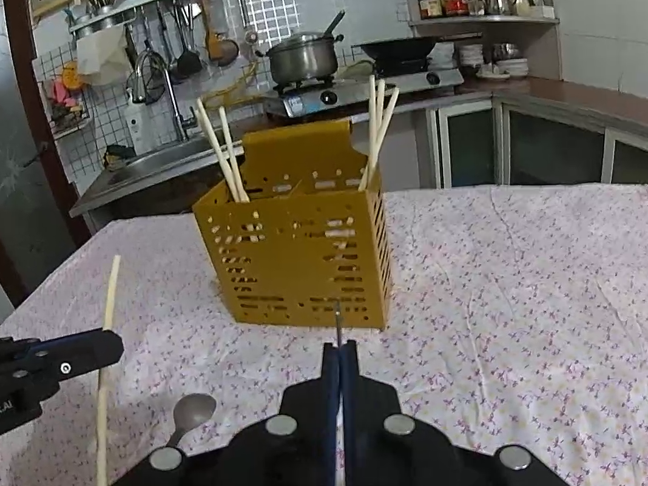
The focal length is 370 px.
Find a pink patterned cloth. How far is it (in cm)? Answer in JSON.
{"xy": [579, 325], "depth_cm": 27.3}
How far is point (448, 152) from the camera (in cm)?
134.7
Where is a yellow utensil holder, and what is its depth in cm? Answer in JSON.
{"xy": [297, 251], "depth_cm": 30.1}
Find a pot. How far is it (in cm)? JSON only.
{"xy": [306, 56], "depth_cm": 117.3}
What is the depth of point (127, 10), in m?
1.082
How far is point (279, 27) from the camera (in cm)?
143.3
